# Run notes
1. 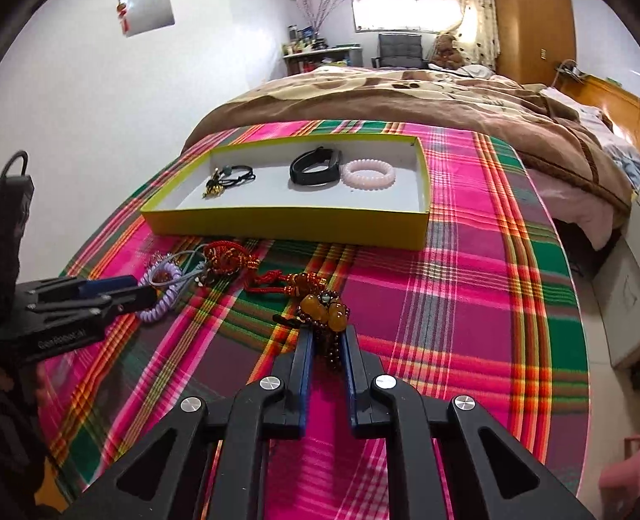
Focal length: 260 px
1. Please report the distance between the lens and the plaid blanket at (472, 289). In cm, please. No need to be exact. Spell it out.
Fifteen centimetres
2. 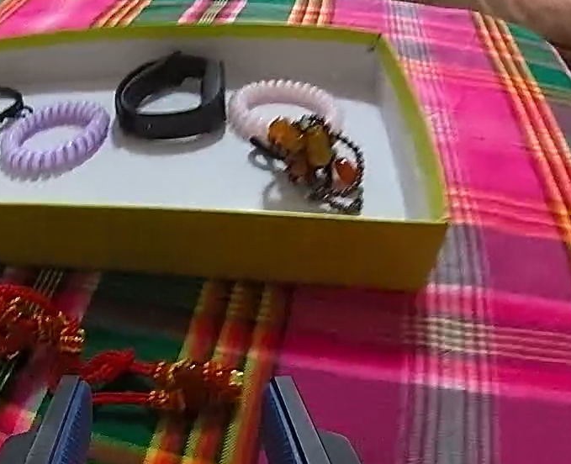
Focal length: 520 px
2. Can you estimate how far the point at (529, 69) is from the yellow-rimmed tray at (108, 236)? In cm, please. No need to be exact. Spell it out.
Thirty centimetres
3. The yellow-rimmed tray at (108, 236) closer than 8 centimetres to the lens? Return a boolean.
False
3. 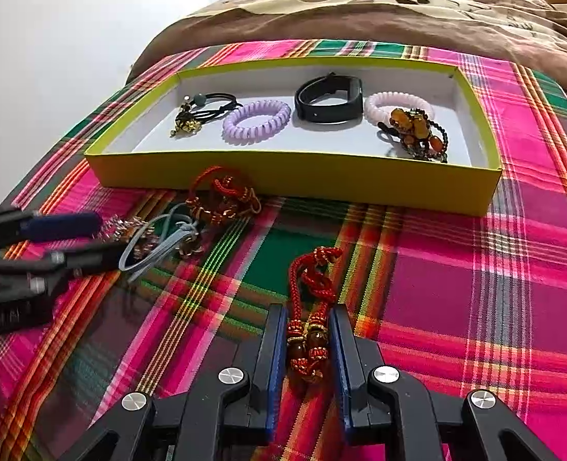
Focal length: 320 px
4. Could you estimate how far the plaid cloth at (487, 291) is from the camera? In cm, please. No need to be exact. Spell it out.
Twelve centimetres
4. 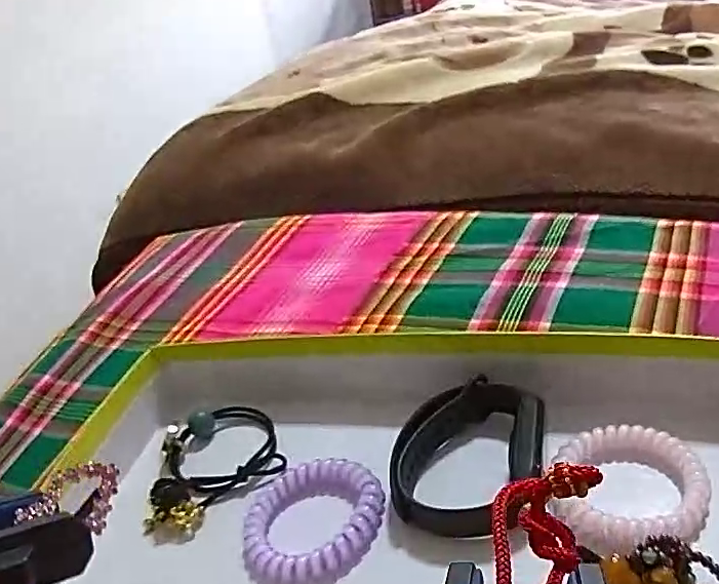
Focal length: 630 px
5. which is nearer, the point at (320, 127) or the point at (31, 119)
The point at (320, 127)
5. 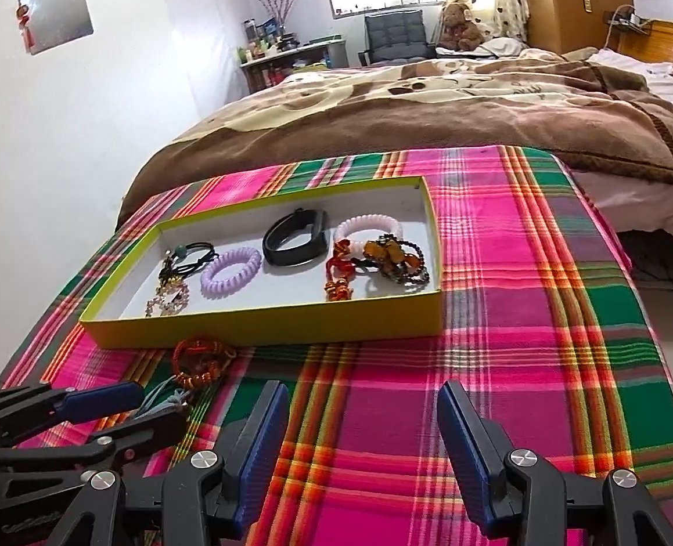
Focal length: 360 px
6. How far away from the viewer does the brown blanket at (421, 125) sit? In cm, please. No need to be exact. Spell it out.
Seventy-two centimetres
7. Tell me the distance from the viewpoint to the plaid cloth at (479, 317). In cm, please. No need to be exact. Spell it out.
Twenty centimetres
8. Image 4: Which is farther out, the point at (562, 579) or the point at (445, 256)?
The point at (445, 256)
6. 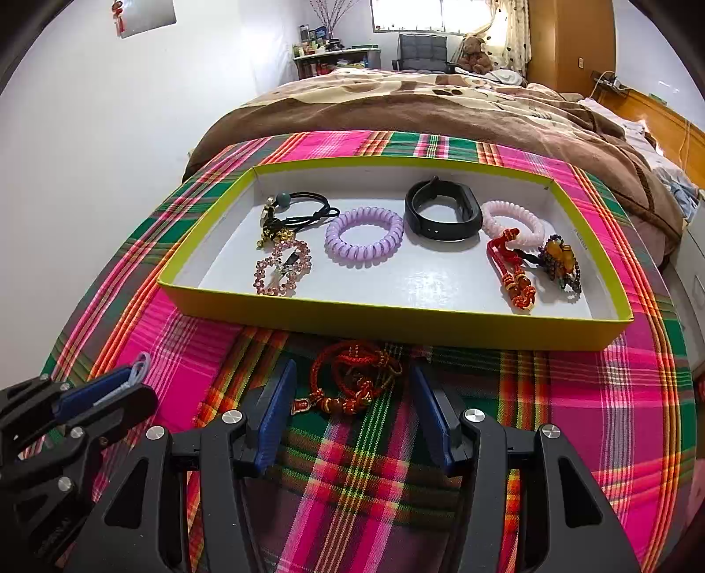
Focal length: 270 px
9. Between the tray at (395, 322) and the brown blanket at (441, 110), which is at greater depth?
The brown blanket
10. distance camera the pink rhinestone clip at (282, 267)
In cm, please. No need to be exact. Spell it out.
Seventeen centimetres
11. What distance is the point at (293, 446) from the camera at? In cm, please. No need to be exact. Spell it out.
Eleven centimetres
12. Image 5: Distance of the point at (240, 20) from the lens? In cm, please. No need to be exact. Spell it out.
Two hundred thirty-two centimetres
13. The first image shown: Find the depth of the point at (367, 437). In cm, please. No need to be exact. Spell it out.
Six centimetres
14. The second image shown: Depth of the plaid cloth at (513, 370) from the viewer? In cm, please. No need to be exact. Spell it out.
Sixteen centimetres
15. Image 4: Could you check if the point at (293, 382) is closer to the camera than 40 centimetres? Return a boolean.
True
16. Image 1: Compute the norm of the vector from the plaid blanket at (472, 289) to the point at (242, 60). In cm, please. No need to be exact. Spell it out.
Two hundred thirty-nine centimetres
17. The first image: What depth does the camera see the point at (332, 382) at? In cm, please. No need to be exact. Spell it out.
Twelve centimetres
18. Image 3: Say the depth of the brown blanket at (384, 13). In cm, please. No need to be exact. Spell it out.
Sixty-eight centimetres
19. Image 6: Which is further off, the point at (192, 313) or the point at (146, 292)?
The point at (146, 292)
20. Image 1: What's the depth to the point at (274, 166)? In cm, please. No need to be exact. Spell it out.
Thirty centimetres
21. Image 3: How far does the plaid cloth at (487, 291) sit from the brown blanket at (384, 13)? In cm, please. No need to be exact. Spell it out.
Eighty-four centimetres
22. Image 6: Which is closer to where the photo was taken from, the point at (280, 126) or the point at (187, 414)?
The point at (187, 414)
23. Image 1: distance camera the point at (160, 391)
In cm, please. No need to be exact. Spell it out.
Twelve centimetres
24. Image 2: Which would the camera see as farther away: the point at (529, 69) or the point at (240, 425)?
The point at (529, 69)
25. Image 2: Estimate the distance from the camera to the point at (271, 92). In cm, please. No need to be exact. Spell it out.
Twenty-six centimetres
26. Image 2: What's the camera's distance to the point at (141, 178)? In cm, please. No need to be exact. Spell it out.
Twenty-one centimetres
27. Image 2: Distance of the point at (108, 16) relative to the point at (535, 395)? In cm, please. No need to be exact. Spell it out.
Thirty-seven centimetres
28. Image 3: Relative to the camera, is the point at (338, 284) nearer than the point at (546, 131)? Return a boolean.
True
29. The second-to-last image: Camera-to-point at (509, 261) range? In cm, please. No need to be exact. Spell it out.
Twenty-three centimetres
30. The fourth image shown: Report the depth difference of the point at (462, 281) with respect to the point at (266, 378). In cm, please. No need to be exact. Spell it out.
Five centimetres
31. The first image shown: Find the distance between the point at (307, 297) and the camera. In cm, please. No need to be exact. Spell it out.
Twelve centimetres
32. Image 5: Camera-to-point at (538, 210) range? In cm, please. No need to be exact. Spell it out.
Twenty-seven centimetres
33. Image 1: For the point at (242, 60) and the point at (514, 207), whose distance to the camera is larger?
The point at (242, 60)
